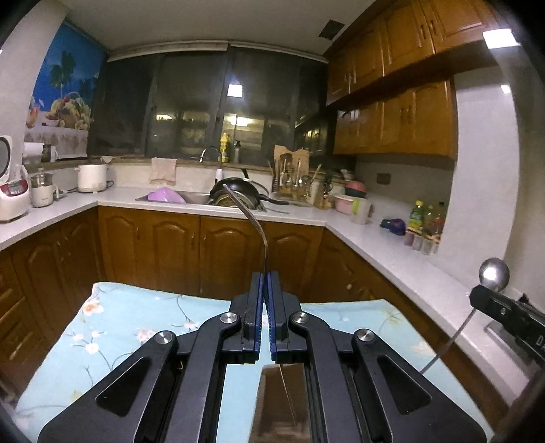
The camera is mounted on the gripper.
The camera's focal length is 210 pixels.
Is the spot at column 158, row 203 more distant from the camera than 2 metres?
no
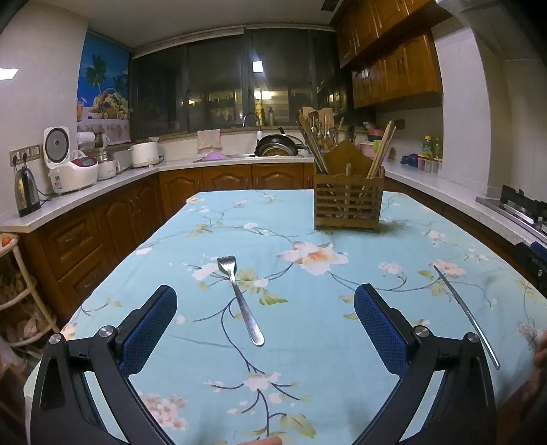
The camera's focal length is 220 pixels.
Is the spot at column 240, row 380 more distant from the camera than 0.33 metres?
no
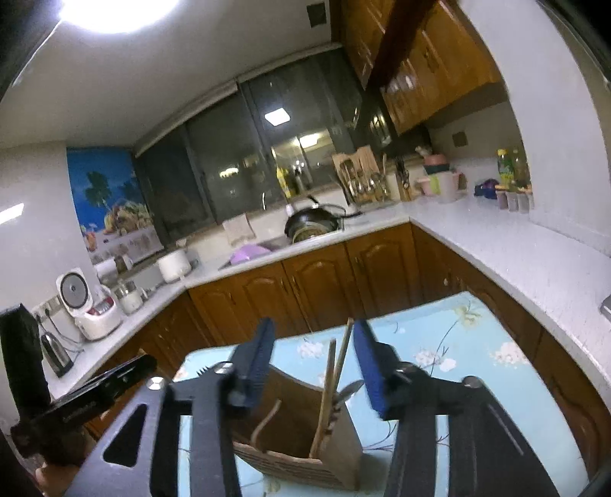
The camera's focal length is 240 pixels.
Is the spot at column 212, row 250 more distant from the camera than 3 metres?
no
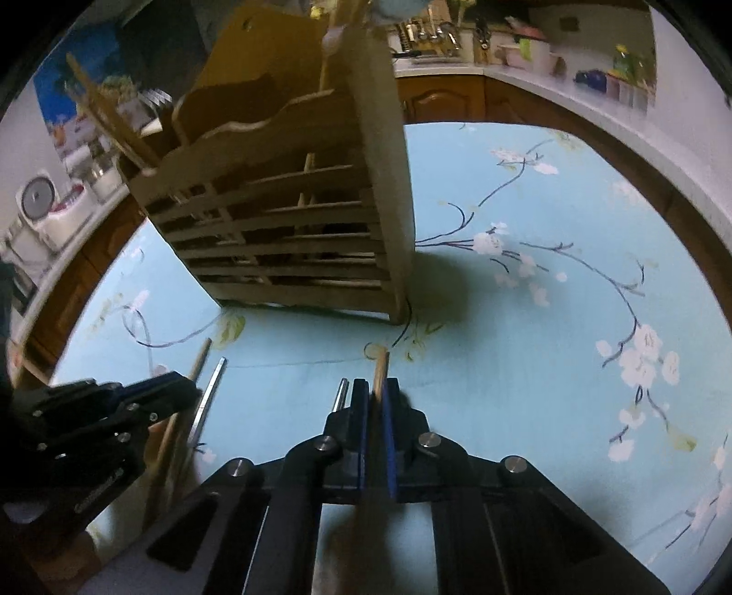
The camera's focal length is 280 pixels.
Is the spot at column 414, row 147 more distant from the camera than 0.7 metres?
no
